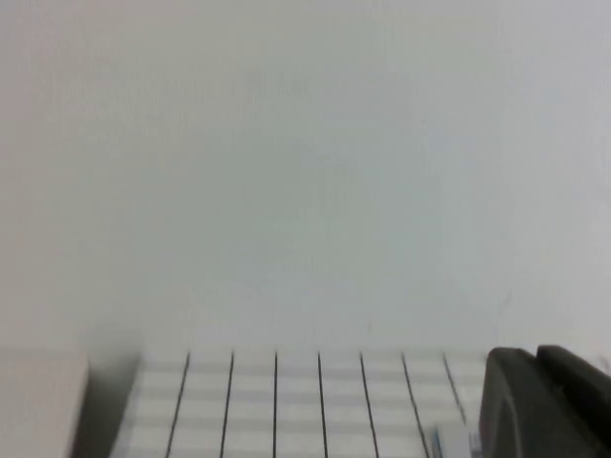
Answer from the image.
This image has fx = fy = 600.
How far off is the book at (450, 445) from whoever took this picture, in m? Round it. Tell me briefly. The book at (450, 445) is at a depth of 0.59 meters.
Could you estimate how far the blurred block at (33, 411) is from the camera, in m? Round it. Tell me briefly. From the lens, the blurred block at (33, 411) is about 0.58 meters away.
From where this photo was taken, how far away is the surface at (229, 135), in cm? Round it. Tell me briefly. Along the camera's viewing axis, the surface at (229, 135) is 54 centimeters out.
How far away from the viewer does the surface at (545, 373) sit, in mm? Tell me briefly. The estimated depth of the surface at (545, 373) from the camera is 98 millimeters.
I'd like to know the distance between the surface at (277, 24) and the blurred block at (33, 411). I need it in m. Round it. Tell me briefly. Going straight from the surface at (277, 24) to the blurred block at (33, 411) covers 0.43 meters.
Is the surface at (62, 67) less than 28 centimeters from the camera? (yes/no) no
